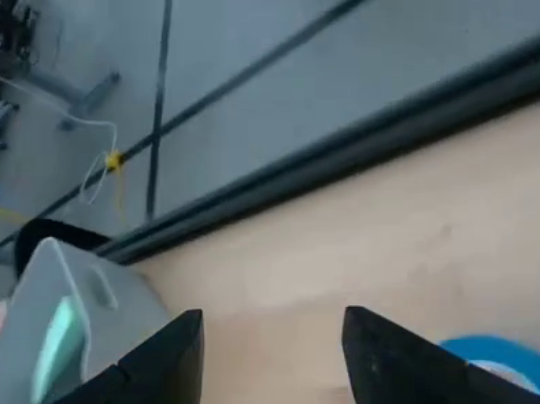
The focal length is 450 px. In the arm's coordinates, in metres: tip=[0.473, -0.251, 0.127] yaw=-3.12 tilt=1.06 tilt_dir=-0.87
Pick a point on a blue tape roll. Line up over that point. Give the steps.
Blue tape roll: pixel (491, 348)
Spot straight below the gripper: (476, 368)
Gap right in the image: about 0.015 m
Gap up in the image: about 0.004 m
Image right, in the arm's axes = (cos(yaw), sin(yaw)) = (cos(-3.12), sin(-3.12)) = (-1.000, -0.022)
Image up, in the arm's axes = (-sin(yaw), cos(yaw)) = (0.022, -1.000)
Move = gap right * image right + gap up * image up = 0.015 * (-1.000, -0.022) + 0.004 * (0.022, -1.000) = (-0.015, -0.004) m
Target = tip + move = (0.473, -0.251) + (-0.015, -0.004) = (0.458, -0.255) m
Distance to move = sqrt((-0.015)^2 + (-0.004)^2) = 0.016 m
Already lined up (within 0.02 m)? 0.016 < 0.02, so yes
